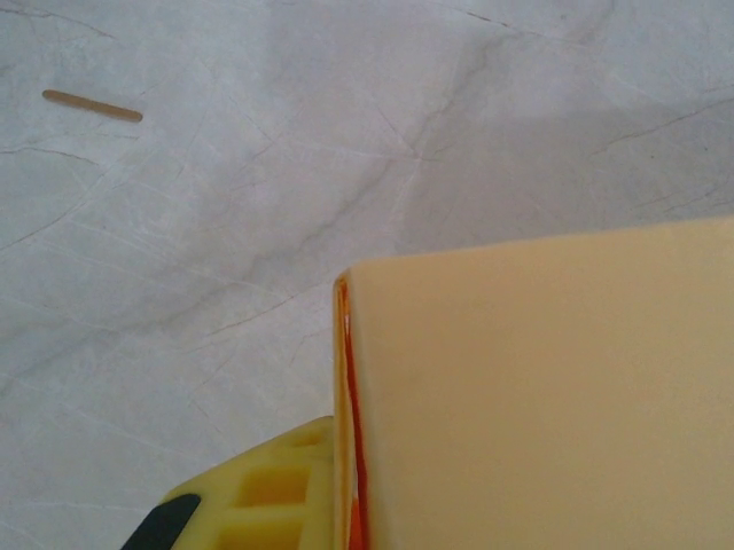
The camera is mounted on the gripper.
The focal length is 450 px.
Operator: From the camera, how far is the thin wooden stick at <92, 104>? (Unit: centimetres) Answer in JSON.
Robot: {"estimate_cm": 17.1}
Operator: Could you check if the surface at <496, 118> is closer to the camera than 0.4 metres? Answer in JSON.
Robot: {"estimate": true}
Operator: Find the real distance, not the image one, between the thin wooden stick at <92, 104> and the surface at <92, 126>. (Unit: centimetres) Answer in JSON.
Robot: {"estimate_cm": 0.9}
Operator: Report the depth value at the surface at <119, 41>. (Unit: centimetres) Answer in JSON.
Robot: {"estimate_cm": 17.7}
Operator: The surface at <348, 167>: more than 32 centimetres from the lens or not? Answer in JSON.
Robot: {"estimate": false}
